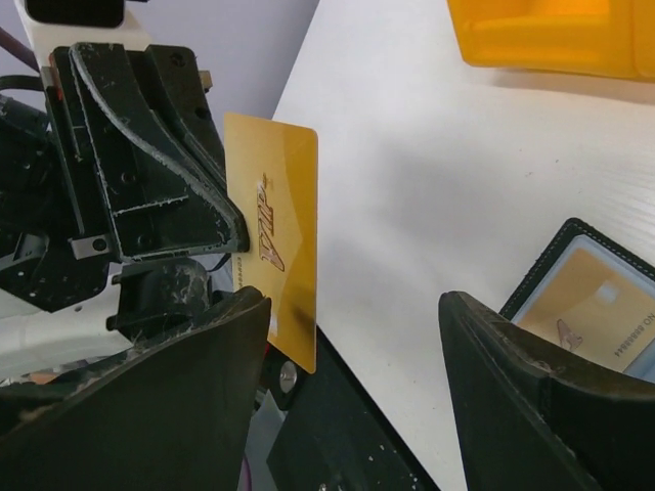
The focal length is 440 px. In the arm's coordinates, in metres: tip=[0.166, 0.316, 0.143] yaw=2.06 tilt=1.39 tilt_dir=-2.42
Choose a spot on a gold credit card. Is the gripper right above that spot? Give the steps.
Gold credit card: at (594, 314)
Spot straight below the gripper: (352, 297)
Offset right in the picture ≈ 0.020 m
Offset up in the picture ≈ 0.012 m (measured in the arm's xy plane; from this camera angle, the point appears below the landing spot)
Picture right, in the arm's axes = (cos(yaw), sin(yaw)) = (cos(2.06), sin(2.06)) = (-0.470, 0.883)
Picture up, in the arm's axes = (-sin(yaw), cos(yaw)) = (-0.883, -0.470)
Move = offset right · picture right + offset up · picture up = 0.020 · (-0.470, 0.883) + 0.012 · (-0.883, -0.470) = (-0.020, 0.012) m
Target = tip + move = (0.166, 0.316) + (-0.020, 0.012) = (0.146, 0.328) m
Length of the move = √((-0.020)² + 0.012²) = 0.023 m
Lined up (within 0.02 m)? 0.023 ≥ 0.02, so no
